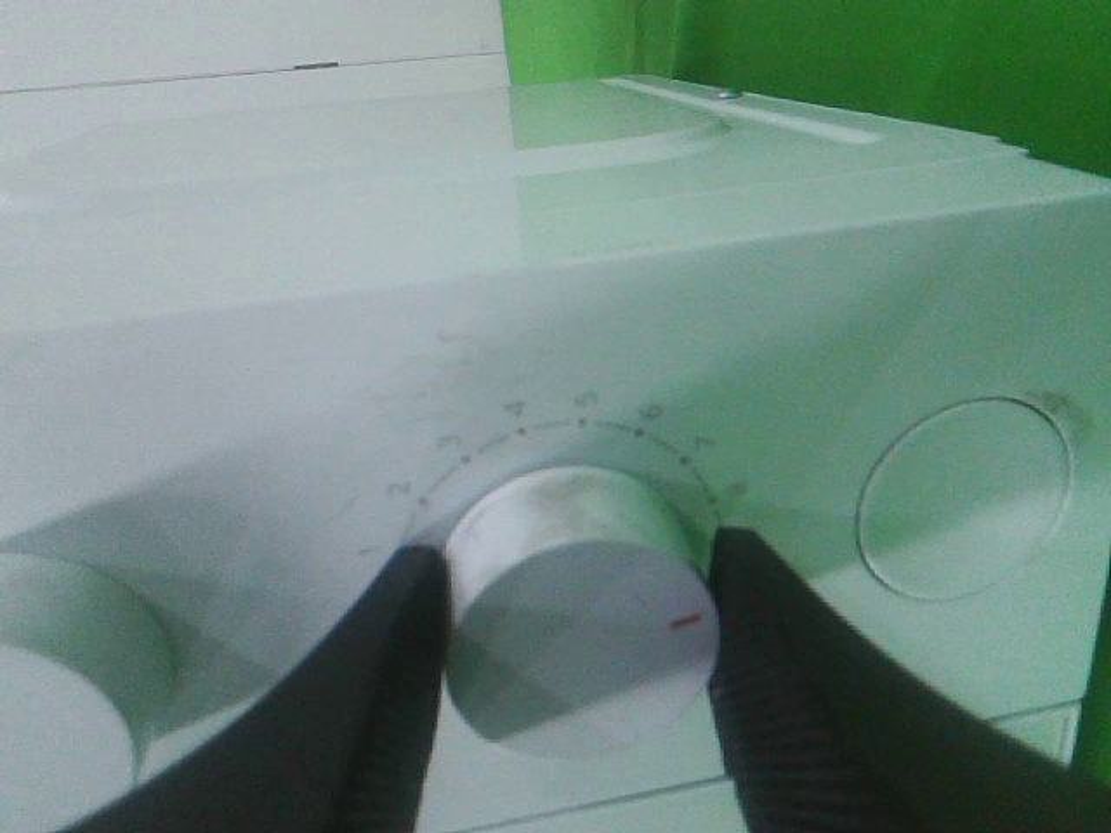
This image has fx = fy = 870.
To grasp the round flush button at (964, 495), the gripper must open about 3.4 centimeters.
